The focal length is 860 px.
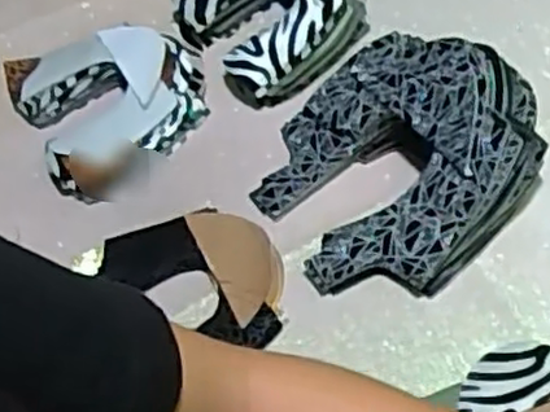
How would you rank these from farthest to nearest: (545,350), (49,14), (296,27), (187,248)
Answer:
(49,14) → (296,27) → (187,248) → (545,350)

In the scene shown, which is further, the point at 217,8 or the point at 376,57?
the point at 217,8

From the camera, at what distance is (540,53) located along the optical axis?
78.9 cm

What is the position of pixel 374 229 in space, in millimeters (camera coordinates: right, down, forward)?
(76, 19, 664)

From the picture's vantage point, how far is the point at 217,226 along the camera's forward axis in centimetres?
69.1

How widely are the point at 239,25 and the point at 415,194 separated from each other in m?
0.28

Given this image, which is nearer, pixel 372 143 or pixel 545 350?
pixel 545 350

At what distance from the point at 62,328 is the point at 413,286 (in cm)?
40.7

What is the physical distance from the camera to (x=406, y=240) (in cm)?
65.2

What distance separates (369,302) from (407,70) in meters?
0.19

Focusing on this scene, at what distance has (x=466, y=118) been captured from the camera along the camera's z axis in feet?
2.12

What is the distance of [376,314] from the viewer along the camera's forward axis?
65.3 centimetres

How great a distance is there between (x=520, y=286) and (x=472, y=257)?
42 millimetres

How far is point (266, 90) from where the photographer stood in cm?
75.4

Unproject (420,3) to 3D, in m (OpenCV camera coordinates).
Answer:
(0.144, -0.201, 0.854)

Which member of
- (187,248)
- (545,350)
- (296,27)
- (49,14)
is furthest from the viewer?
(49,14)

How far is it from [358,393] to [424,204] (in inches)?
12.41

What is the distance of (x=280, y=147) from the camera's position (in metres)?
0.79

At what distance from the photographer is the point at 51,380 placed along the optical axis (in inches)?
10.81

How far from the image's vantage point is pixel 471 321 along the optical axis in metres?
0.64

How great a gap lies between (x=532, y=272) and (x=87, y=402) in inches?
17.65

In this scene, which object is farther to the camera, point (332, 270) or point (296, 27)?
point (296, 27)

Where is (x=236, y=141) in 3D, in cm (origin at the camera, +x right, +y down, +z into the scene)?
(-3.5, -5.9, 79.5)
